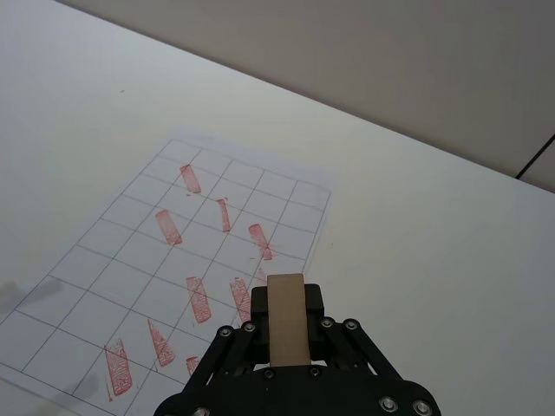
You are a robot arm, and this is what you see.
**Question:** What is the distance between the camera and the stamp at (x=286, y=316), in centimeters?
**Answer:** Looks like 15.9 cm.

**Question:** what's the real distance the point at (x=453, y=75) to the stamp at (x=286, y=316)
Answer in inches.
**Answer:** Close to 13.8 in.

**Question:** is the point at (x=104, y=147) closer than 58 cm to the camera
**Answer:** yes

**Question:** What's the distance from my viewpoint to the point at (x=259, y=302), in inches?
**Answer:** About 6.5 in from the camera.

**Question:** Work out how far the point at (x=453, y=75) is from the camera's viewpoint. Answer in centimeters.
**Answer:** Looks like 37.6 cm.

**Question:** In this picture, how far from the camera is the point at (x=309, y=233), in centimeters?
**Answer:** The depth is 33.3 cm.

